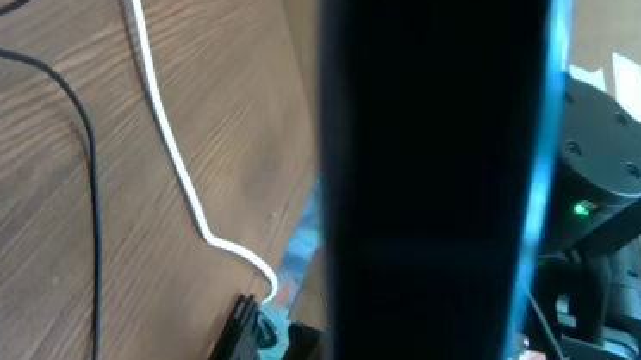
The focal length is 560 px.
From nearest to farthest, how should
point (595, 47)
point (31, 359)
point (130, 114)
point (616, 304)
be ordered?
point (616, 304)
point (31, 359)
point (130, 114)
point (595, 47)

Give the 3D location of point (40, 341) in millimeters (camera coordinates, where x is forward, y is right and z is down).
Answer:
(431, -199, 115)

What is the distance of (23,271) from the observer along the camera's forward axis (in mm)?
419

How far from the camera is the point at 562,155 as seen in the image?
7.90 inches

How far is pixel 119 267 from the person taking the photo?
517mm

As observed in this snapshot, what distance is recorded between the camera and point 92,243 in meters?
0.485

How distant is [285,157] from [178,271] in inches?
13.20

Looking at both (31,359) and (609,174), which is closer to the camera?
(609,174)

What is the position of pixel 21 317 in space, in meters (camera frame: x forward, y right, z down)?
(0.417, -0.206, 0.095)

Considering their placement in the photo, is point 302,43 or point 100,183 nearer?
point 100,183

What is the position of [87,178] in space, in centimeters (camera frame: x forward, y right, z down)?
(48.2, -19.1, -0.3)

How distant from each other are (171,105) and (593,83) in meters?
0.686

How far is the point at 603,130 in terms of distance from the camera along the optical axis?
8.57 inches

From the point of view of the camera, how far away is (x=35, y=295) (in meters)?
0.428

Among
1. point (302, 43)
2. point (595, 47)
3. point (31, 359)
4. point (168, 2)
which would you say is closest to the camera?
point (31, 359)

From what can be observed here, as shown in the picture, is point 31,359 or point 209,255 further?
point 209,255

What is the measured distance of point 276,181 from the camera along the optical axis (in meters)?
0.865

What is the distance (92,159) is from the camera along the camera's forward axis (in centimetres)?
48.6

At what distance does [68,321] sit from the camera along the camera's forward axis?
459 mm

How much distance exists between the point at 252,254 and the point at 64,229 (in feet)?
1.079

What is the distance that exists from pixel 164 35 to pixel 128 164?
0.151 m

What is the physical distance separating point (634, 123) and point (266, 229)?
0.636 m

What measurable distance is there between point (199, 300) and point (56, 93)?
0.284 m
